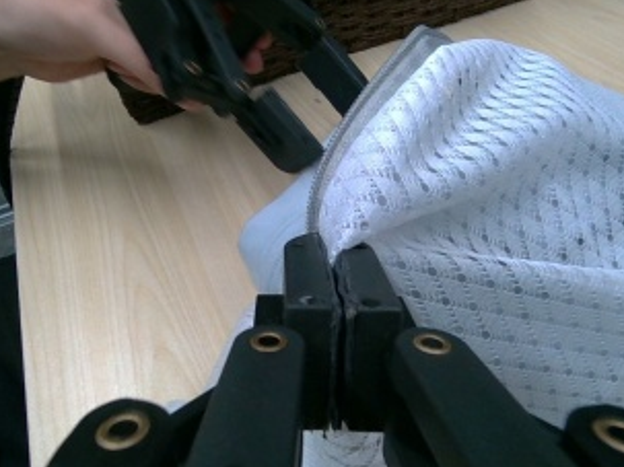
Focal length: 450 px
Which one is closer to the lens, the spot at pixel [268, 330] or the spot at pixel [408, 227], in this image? spot at pixel [268, 330]
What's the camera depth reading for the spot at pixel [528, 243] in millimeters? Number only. 129
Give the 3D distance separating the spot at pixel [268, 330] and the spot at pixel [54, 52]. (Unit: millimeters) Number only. 218
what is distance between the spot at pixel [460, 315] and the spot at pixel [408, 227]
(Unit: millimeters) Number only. 27
